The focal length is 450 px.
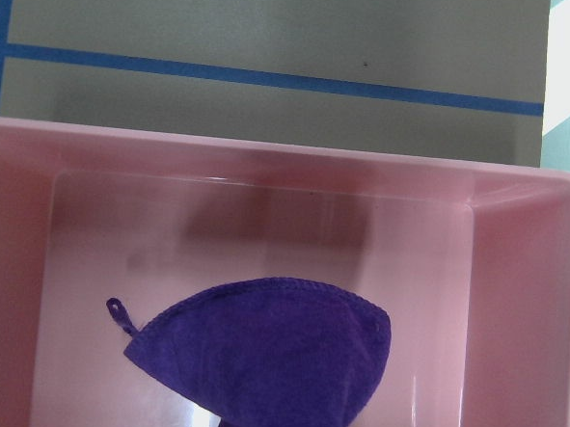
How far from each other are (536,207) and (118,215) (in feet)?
0.90

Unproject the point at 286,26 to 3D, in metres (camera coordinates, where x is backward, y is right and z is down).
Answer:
(-0.332, 0.001, -0.139)

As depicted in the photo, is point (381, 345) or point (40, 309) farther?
point (40, 309)

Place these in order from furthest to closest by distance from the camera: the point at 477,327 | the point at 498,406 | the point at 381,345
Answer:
the point at 477,327
the point at 498,406
the point at 381,345

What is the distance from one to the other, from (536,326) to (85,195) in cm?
30.3

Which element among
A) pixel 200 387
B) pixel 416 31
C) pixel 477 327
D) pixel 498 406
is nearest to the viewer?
pixel 200 387

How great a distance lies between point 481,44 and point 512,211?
0.449 feet

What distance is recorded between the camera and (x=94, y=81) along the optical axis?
1.050 feet

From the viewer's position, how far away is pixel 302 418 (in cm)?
21.0

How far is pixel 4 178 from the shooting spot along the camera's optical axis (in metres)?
0.26

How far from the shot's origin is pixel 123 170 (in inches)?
12.22

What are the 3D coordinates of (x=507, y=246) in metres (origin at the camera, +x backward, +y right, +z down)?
(-0.295, 0.148, 0.022)

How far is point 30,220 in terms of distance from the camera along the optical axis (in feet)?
0.94

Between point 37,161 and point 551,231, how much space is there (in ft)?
1.03

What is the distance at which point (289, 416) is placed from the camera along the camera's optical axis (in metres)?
0.21

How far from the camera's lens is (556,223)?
251 millimetres

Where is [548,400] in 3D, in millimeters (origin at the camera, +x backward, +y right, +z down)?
(-246, 147, 104)

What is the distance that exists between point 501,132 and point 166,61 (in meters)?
0.26

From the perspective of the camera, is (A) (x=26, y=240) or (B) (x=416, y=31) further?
(B) (x=416, y=31)

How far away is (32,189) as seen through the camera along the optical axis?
0.937 feet

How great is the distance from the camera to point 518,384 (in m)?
0.27

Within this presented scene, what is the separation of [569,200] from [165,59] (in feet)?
0.90
